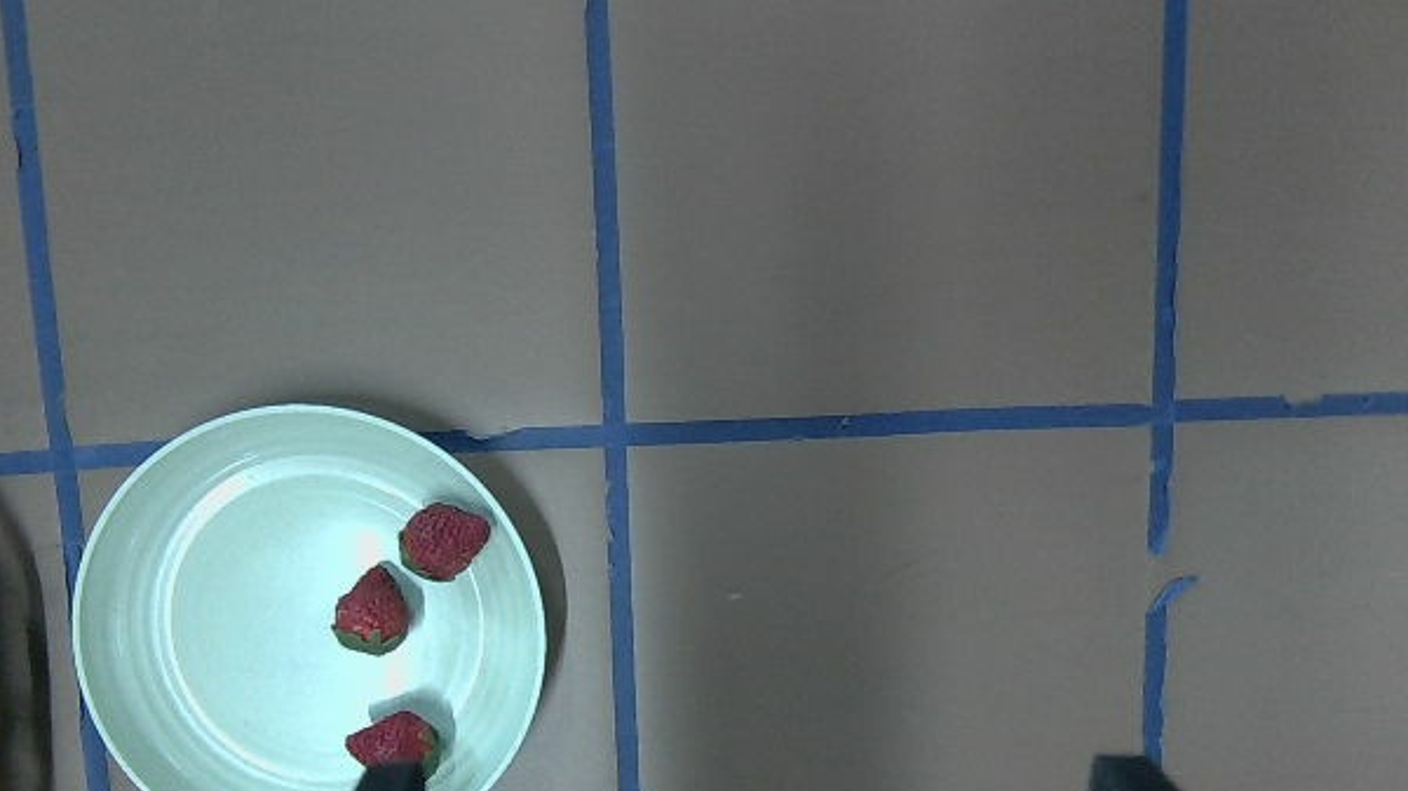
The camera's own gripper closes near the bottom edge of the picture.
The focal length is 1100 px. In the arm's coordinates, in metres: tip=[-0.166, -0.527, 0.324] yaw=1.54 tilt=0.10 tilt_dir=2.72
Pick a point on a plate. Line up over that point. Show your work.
Plate: pixel (188, 670)
Where the gripper would land: (692, 525)
Offset right in the image ≈ -0.219 m
Offset up in the image ≈ -0.059 m
Image right, in the arm's axes = (cos(yaw), sin(yaw)) = (cos(1.54), sin(1.54)) = (0.031, 1.000)
Image up, in the arm's axes = (-sin(yaw), cos(yaw)) = (-1.000, 0.031)
Move = offset right × image right + offset up × image up = -0.219 × (0.031, 1.000) + (-0.059) × (-1.000, 0.031) = (0.052, -0.221) m
Target = tip + move = (-0.166, -0.527) + (0.052, -0.221) = (-0.114, -0.748) m
Length of the move = √(0.052² + (-0.221)²) = 0.227 m
Lined up already (within 0.02 m)? 0.227 ≥ 0.02, so no
